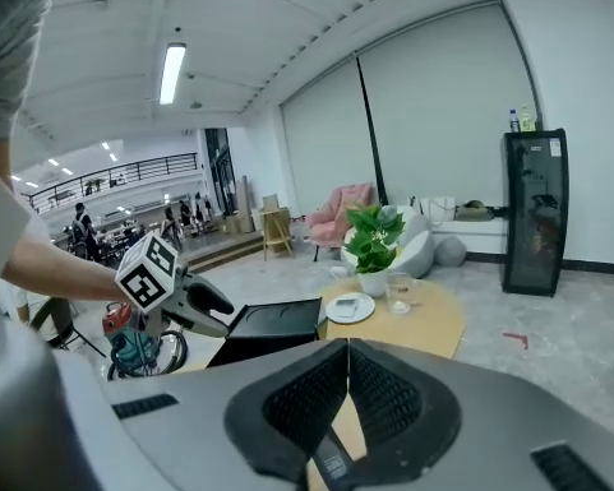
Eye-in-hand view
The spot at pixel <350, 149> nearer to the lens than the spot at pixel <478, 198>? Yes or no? No.
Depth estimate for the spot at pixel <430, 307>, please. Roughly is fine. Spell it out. Forty-six centimetres.
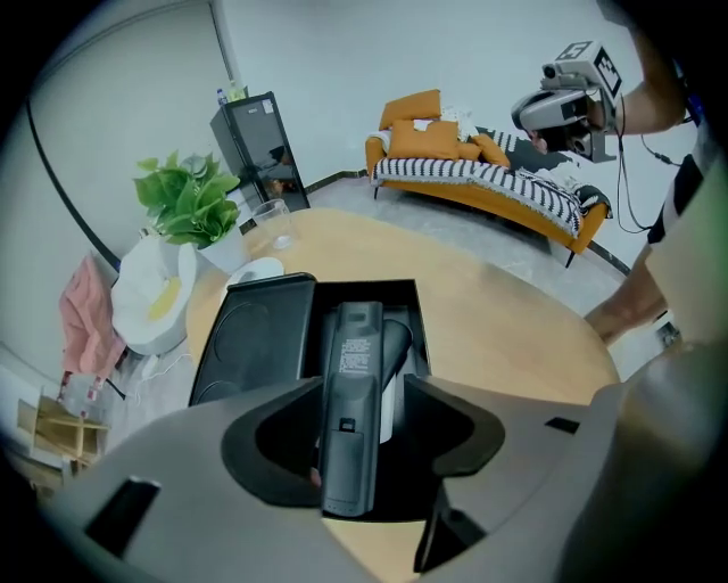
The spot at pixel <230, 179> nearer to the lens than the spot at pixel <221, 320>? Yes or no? No.
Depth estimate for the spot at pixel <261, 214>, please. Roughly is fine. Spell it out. Thirty-two centimetres.
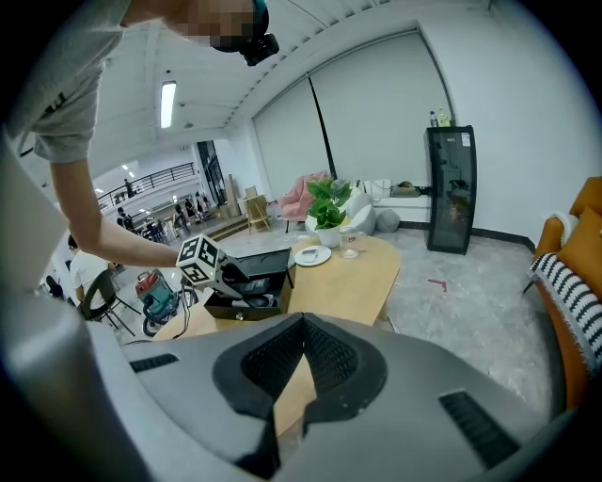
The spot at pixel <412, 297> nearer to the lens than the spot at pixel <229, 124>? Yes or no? Yes.
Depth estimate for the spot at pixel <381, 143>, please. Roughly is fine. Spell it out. One hundred forty-seven centimetres.
